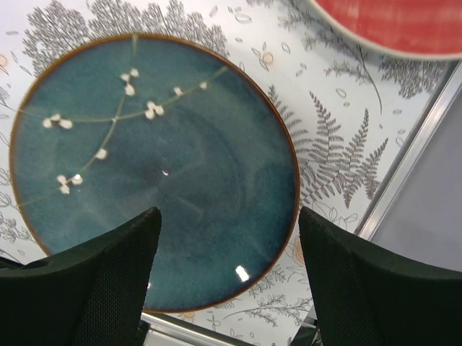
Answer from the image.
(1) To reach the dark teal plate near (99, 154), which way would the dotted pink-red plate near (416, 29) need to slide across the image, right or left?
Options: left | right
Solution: left
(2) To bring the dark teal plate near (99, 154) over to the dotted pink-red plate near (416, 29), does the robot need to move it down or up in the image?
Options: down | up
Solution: up
